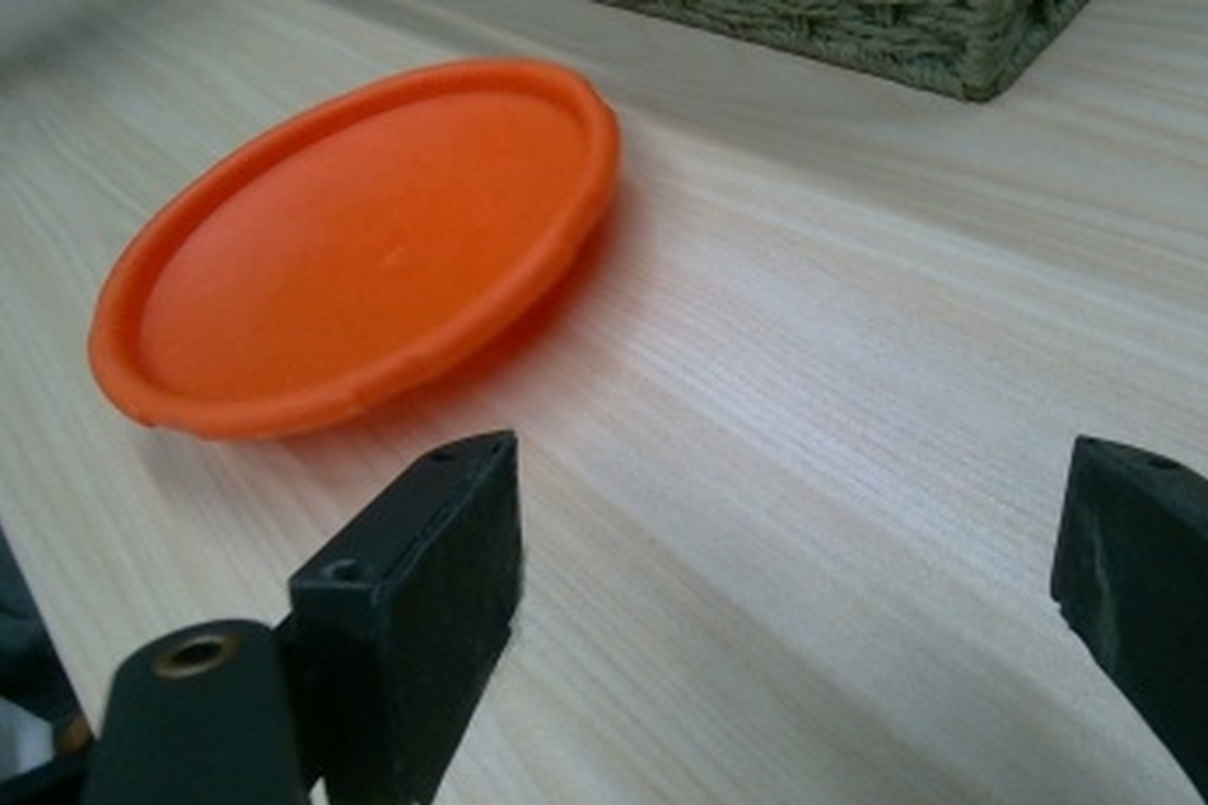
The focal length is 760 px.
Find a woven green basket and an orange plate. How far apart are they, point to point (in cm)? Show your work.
Woven green basket: pixel (954, 47), depth ≈ 19.3 cm
Orange plate: pixel (376, 236), depth ≈ 22.6 cm
Offset in the image plane ≈ 16.7 cm
Depth offset = 22.6 − 19.3 = 3.3 cm
Distance = √(offset in the image plane² + depth offset²) = √(16.7² + 3.3²) = 17.0 cm
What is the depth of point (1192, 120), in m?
0.179
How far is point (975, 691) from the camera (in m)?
0.124
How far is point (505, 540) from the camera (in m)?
0.091
